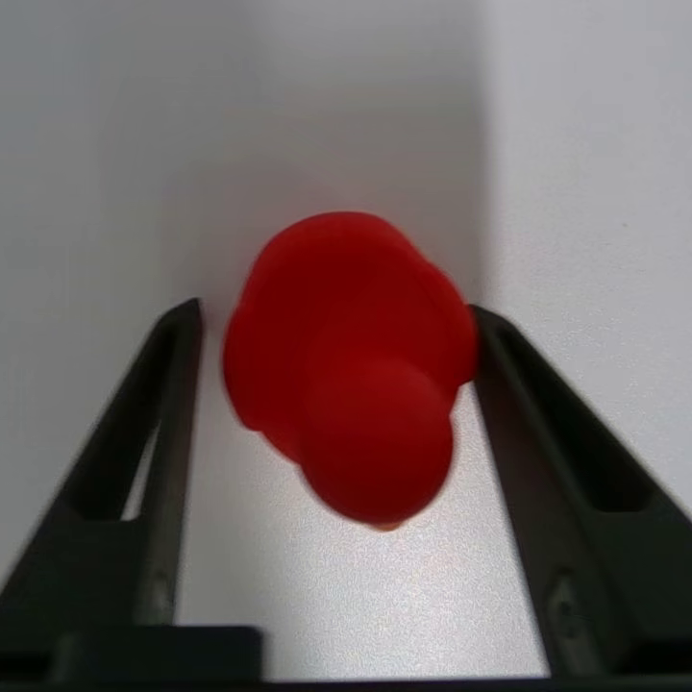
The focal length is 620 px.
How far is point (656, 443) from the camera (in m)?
0.144
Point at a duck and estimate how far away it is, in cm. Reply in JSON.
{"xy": [352, 370], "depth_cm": 9.6}
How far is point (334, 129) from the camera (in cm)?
12.2
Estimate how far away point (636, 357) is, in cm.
13.8
